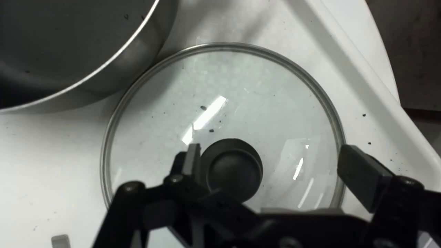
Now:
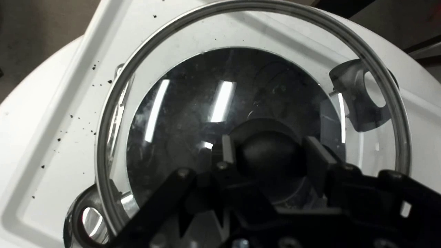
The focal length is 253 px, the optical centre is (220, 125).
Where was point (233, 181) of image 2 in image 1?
on the gripper
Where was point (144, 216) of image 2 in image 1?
on the gripper
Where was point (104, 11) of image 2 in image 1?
out of view
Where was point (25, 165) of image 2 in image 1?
out of view
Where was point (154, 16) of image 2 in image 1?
out of view
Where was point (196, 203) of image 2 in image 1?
on the gripper
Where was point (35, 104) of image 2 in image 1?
out of view
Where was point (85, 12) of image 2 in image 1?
out of view
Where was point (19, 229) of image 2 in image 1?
out of view
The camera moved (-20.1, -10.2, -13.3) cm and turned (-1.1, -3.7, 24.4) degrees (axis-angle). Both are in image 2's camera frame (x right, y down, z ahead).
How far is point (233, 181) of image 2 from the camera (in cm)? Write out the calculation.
Match in image 1: it moves with the camera, so can't triangulate
Estimated depth ≈ 11.3 cm
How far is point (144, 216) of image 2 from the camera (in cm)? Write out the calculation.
Match in image 1: it moves with the camera, so can't triangulate
Estimated depth ≈ 9.2 cm
